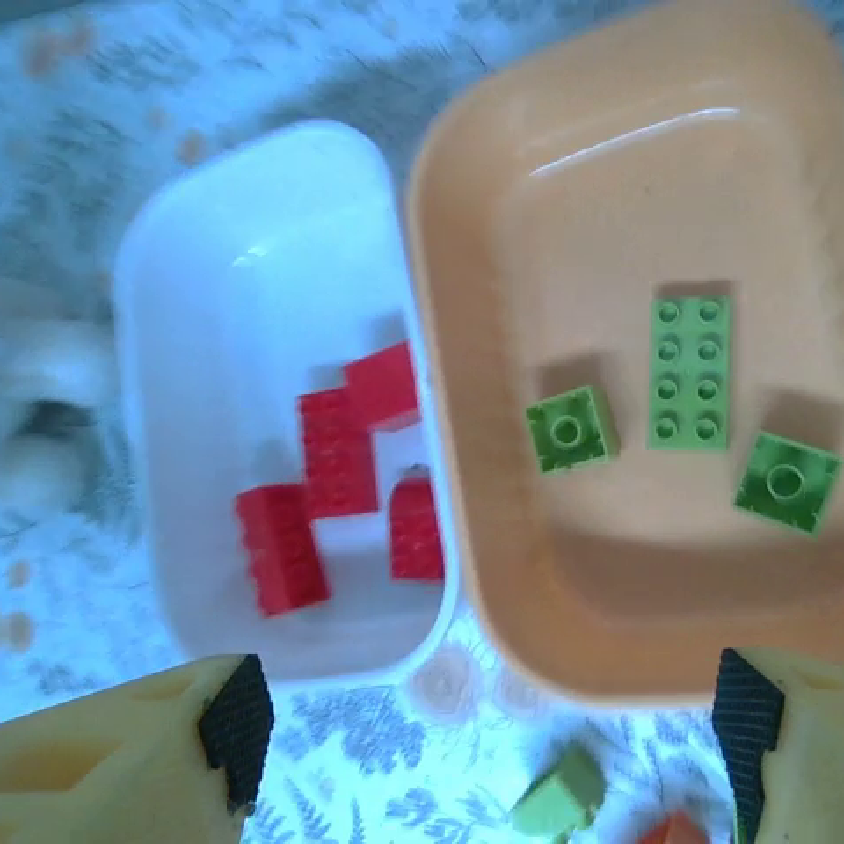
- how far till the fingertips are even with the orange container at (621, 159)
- I'd say 25.8cm.
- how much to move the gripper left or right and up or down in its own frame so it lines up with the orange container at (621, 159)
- It's 6.2cm right and 4.9cm up in the gripper's frame.
